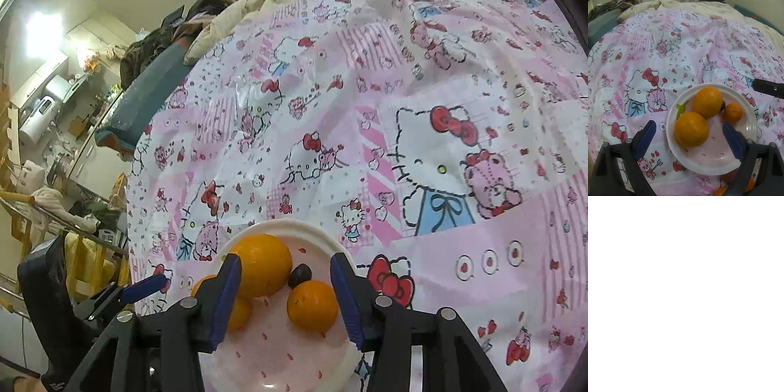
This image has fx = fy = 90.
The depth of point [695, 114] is 153 millimetres.
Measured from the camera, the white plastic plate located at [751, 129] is 166 millimetres away.
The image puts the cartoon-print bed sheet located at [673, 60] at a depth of 243 millimetres.
